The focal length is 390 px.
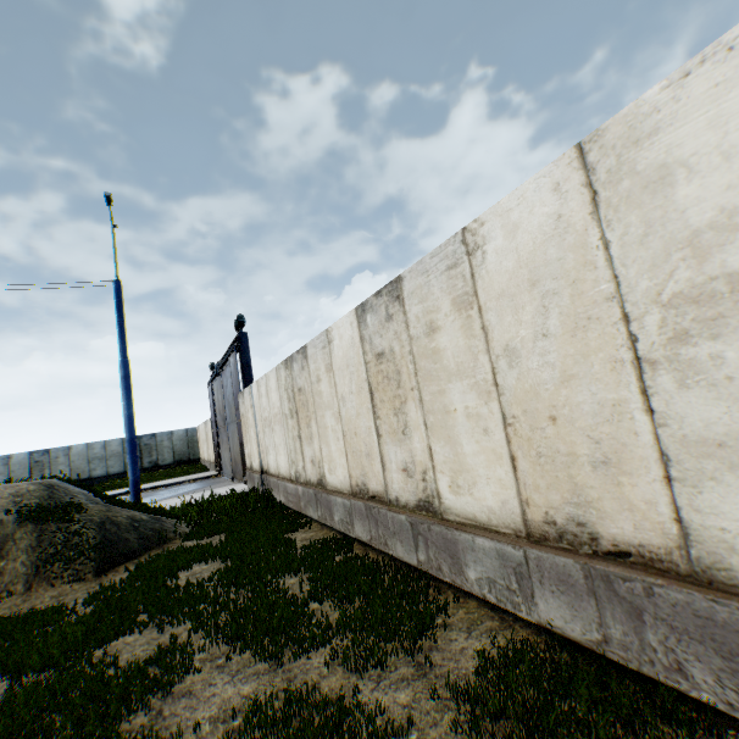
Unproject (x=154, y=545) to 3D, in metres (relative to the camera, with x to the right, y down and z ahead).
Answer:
(-4.70, 3.84, 8.54)

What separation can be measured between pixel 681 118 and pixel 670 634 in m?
3.12

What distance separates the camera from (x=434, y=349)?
4.36 metres

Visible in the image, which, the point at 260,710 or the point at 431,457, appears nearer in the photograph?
the point at 260,710

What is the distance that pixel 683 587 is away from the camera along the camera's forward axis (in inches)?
95.6

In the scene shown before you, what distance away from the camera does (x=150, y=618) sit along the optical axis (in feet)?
16.5

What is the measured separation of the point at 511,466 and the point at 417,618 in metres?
1.88

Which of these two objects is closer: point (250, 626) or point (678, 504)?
point (678, 504)

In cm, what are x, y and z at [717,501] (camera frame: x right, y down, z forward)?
(198, 75, 225)

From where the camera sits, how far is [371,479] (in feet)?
19.7

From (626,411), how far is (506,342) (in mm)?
1104

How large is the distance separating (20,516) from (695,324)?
1044 cm

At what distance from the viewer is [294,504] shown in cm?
967

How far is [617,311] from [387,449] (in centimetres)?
354

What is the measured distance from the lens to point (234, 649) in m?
4.04

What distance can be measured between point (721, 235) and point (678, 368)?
758mm

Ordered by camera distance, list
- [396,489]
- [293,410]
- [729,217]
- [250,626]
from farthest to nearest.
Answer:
[293,410]
[396,489]
[250,626]
[729,217]

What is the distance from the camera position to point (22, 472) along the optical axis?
29526mm

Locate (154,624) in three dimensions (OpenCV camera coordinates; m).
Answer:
(-2.73, 3.23, 4.97)

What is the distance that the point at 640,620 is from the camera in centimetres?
266

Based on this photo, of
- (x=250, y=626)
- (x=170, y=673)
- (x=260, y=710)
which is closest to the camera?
(x=260, y=710)

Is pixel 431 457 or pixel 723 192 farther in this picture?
pixel 431 457

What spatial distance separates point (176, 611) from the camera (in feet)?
15.9
